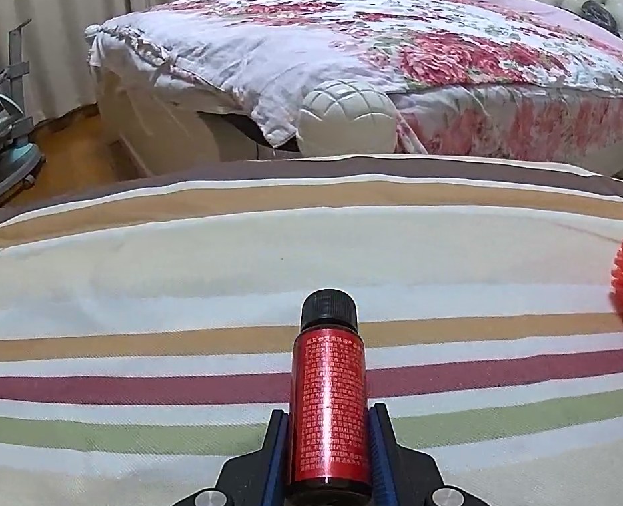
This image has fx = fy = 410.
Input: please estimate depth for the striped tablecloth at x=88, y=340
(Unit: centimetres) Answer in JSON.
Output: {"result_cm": 14.9}
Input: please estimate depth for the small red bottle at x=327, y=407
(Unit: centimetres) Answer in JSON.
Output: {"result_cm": 10.2}
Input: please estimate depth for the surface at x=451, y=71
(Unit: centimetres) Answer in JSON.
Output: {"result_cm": 46.7}
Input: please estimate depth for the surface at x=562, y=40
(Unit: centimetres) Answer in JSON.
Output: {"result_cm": 99.2}
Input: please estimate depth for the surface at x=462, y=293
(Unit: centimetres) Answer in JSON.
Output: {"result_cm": 16.4}
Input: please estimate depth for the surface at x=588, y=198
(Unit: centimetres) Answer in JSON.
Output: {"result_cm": 22.7}
